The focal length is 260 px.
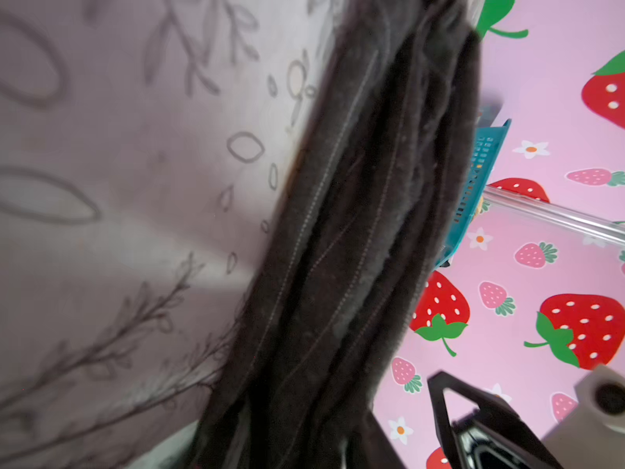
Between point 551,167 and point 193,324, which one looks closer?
point 193,324

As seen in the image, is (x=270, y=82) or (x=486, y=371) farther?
(x=486, y=371)

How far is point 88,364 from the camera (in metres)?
0.035

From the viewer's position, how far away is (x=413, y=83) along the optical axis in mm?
71

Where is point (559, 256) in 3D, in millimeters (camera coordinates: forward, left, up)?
(720, -642, -56)

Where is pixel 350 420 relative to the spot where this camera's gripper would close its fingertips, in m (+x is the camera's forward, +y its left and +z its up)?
(-0.021, -0.017, 0.007)

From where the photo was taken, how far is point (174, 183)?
3.8cm

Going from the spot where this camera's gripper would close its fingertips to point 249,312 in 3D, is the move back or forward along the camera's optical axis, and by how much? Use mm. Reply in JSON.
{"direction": "back", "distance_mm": 18}

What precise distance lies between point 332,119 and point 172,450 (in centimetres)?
9.1

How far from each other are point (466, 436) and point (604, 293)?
786 mm

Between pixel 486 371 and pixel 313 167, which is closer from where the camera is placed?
pixel 313 167

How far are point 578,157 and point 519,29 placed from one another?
0.313 metres

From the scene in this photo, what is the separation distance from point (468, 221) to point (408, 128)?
46.4cm

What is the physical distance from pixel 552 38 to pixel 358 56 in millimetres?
513

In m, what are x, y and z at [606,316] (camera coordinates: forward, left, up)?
(0.666, -0.705, -0.184)

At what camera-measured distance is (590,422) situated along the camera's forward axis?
0.604 ft

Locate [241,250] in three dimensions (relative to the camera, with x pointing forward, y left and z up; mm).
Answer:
(60, 17, -4)

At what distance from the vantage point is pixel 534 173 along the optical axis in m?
0.657

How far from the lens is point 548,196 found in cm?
71.1

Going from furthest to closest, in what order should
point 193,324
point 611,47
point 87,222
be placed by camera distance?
point 611,47 > point 193,324 > point 87,222

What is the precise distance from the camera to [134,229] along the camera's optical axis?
0.035 m

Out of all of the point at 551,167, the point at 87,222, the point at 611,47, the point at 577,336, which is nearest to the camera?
the point at 87,222

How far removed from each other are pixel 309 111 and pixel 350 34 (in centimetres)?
2.2

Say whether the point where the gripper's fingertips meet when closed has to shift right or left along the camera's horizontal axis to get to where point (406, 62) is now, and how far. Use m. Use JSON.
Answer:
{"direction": "right", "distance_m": 0.030}

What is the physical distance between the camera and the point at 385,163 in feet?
0.231

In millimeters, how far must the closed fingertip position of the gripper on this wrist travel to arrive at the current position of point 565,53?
572

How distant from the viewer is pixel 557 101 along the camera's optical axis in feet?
1.575
